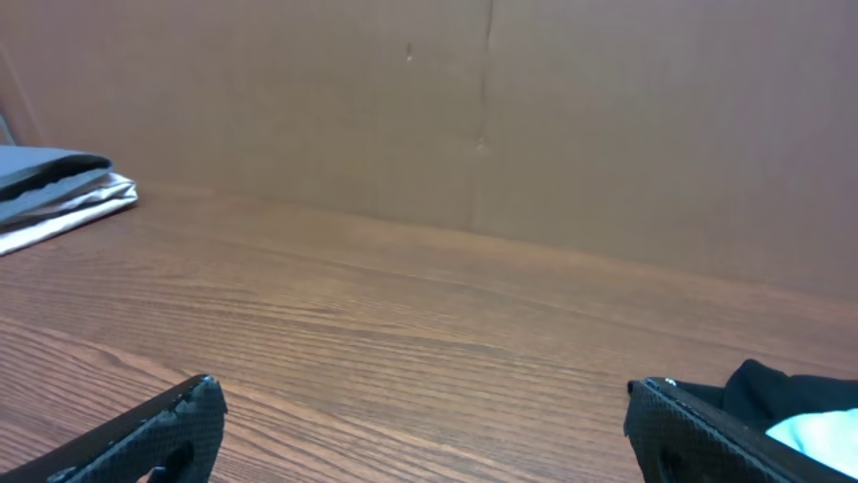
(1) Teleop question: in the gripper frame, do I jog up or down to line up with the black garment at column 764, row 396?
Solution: down
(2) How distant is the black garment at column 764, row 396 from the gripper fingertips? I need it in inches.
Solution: roughly 14.7 in
